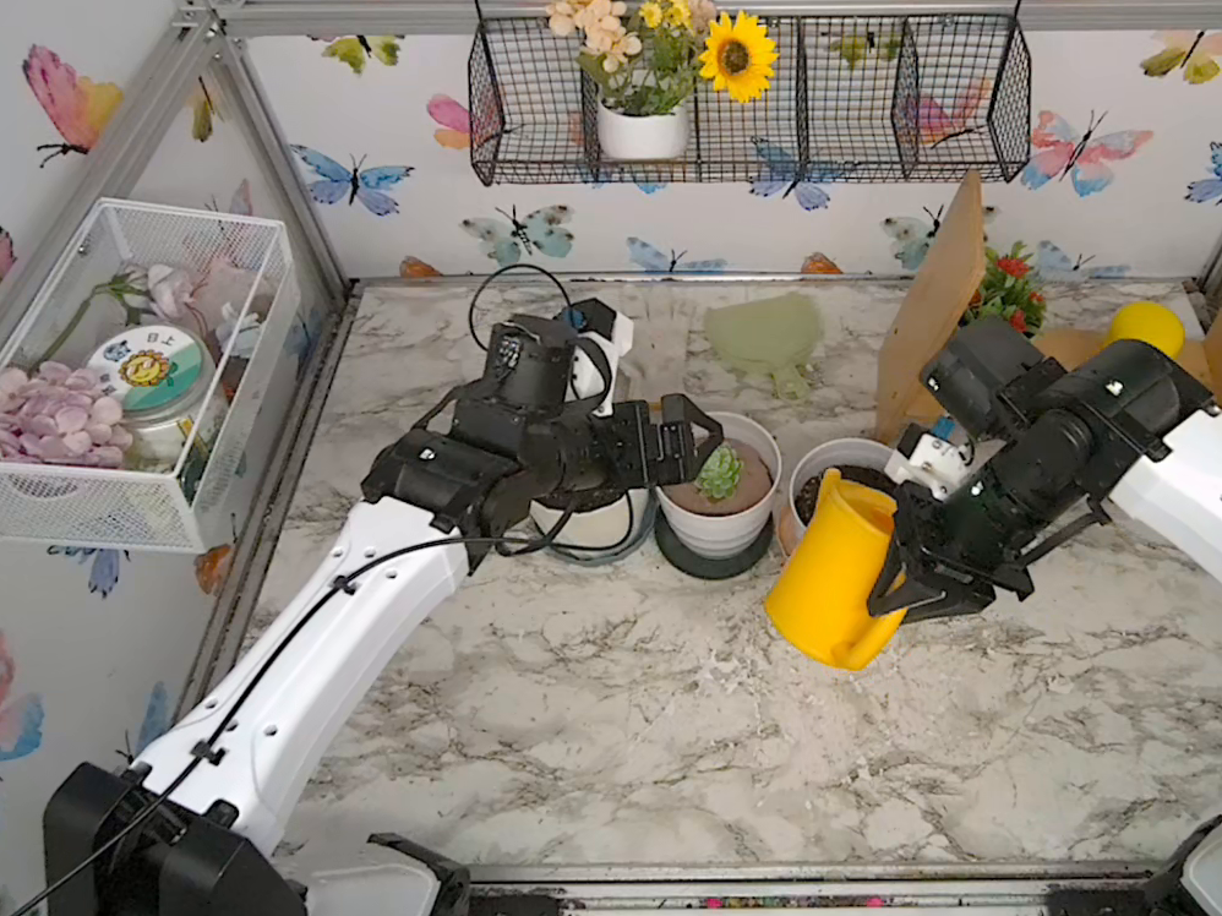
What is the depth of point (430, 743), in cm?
86.3
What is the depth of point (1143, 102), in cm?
104.8
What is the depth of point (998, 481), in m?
0.598
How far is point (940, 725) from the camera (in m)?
0.871
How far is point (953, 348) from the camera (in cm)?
59.3
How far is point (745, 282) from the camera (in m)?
1.259
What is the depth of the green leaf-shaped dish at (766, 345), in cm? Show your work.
Opposite edges: (714, 345), (817, 345)
Actual size ≈ 13.2 cm
Size in pixels = 817 - 714 = 103 px
Focal length ≈ 920 px
Distance from the camera = focal length * actual size / size in pixels = 920 * 13.2 / 103 = 117.9 cm
